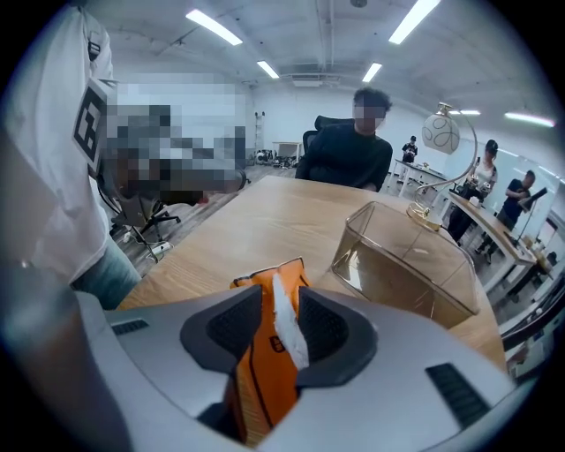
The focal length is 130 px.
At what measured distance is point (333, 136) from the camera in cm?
71.1

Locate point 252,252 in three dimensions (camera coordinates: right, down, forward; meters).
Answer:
(-0.056, 0.060, 0.256)

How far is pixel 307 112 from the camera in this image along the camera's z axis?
3.900 metres

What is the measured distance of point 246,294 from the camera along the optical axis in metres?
0.091

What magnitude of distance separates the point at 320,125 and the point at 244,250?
1.085 meters

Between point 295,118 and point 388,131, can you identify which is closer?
point 388,131

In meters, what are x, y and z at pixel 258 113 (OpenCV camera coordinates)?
(-0.864, -4.255, 4.307)

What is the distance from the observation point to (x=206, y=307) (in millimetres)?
62

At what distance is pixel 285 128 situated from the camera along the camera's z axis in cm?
438.1

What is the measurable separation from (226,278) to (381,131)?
547.5 cm

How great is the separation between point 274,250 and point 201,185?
0.613 feet

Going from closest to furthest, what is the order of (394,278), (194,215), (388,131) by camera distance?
(394,278), (194,215), (388,131)

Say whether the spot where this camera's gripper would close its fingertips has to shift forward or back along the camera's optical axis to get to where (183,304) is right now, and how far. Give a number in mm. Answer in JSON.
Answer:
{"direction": "back", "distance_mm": 47}

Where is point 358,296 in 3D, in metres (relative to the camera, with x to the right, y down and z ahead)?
(0.124, 0.117, 0.178)

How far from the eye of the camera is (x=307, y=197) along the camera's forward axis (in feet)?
1.512

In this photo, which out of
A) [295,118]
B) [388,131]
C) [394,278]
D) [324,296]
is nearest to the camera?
[324,296]

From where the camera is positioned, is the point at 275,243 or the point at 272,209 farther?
the point at 272,209

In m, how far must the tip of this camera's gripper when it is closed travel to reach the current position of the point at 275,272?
0.012

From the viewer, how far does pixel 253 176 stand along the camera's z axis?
10.985ft

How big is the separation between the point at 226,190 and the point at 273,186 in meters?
0.436

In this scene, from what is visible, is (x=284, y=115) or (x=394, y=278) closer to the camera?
(x=394, y=278)

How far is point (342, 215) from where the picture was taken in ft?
1.200

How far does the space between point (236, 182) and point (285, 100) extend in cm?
587.4

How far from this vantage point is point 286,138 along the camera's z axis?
452.4cm

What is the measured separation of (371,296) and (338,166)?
78.2 cm

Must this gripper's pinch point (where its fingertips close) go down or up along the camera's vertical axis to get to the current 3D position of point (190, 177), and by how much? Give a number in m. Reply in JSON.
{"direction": "up", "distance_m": 0.093}

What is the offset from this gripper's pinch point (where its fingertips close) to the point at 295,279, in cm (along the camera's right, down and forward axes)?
(2.1, 0.0, 1.3)
